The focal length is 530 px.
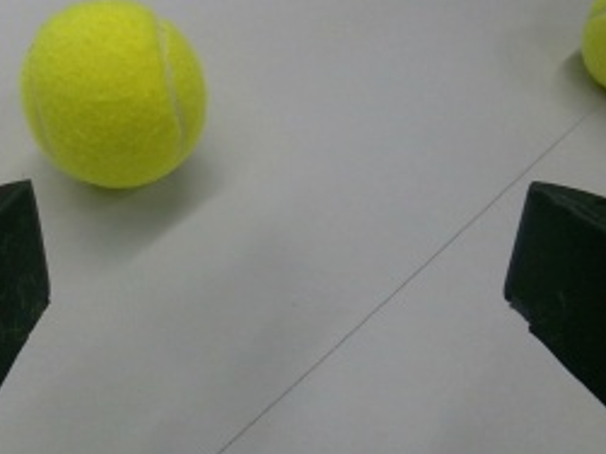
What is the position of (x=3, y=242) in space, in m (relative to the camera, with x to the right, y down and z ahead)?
(-0.047, 0.002, 0.077)

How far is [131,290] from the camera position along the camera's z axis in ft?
0.601

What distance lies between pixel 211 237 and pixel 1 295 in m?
0.126

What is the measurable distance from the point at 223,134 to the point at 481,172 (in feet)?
0.388

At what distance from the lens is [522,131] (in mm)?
270

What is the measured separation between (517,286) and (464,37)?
0.789 feet

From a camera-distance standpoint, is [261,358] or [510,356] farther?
[510,356]

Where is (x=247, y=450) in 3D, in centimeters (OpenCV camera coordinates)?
(-1.8, 7.1, 16.2)

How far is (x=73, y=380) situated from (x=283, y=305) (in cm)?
7.7

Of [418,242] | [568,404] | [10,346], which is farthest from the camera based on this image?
[418,242]

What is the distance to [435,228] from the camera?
226mm

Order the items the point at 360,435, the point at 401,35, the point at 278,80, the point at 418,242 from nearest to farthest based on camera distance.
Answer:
the point at 360,435 < the point at 418,242 < the point at 278,80 < the point at 401,35

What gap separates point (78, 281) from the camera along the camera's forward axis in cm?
18.1

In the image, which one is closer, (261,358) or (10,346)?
(10,346)

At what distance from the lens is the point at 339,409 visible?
0.176 metres

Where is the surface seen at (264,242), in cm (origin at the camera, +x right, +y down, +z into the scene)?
(-1.6, 0.6, 20.5)

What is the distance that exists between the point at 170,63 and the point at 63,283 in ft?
0.281

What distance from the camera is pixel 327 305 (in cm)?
19.6

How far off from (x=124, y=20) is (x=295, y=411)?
138 mm

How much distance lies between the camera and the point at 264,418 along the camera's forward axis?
168 mm

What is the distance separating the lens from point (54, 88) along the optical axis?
15.8 cm

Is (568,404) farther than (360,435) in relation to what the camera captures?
Yes

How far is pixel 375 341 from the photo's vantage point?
0.629ft
